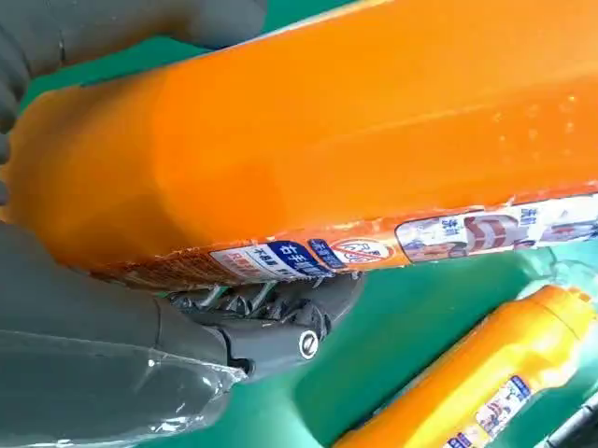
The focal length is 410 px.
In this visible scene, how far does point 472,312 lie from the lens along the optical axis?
333mm

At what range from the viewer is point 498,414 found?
11.53 inches

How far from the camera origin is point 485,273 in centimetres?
31.6

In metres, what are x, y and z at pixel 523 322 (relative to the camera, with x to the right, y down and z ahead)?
(0.167, 0.074, 0.306)

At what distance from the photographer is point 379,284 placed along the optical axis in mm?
273

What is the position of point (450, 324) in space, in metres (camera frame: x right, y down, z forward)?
(0.121, 0.081, 0.328)

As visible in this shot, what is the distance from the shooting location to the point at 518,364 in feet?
0.981

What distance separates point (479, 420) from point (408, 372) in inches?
2.43

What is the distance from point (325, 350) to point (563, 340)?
17.8 centimetres

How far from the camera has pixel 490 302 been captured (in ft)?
1.105

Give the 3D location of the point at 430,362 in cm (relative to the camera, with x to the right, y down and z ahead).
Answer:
(10.9, 11.6, 34.0)

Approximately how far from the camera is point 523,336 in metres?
0.302

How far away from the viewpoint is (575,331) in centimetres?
30.8

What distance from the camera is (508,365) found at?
0.299 metres
